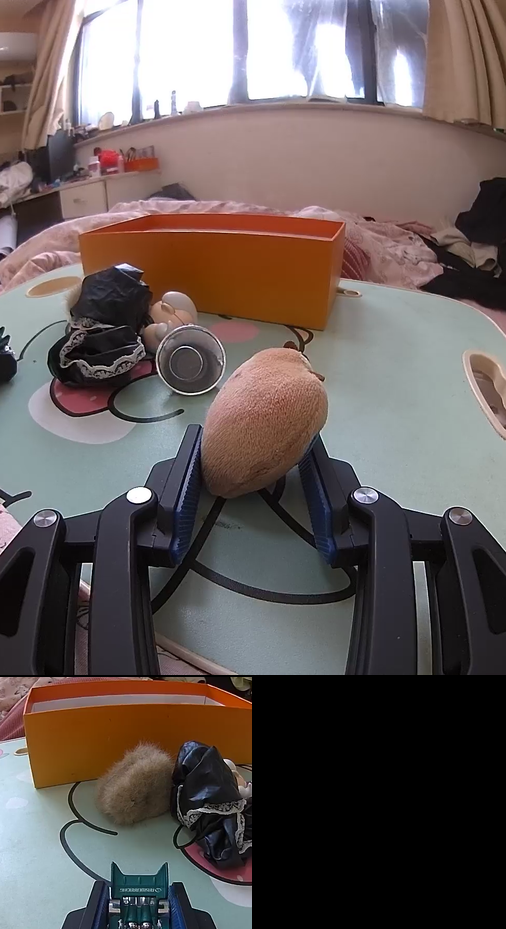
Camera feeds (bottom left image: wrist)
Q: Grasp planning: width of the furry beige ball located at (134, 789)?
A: Approximately 50 mm
